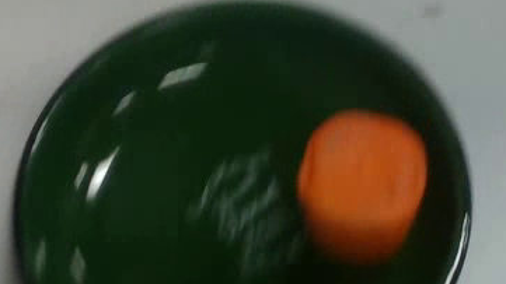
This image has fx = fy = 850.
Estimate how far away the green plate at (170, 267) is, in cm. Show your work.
Real span ~ 21.9 cm
Opposite edges: (14, 209), (470, 209)
Span in the image = 470 - 14 = 456 px
Depth = focal length * real span / span in the image = 850 * 21.9 / 456 = 40.8 cm
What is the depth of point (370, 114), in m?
0.443
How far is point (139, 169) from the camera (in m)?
0.438
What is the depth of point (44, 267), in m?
0.402
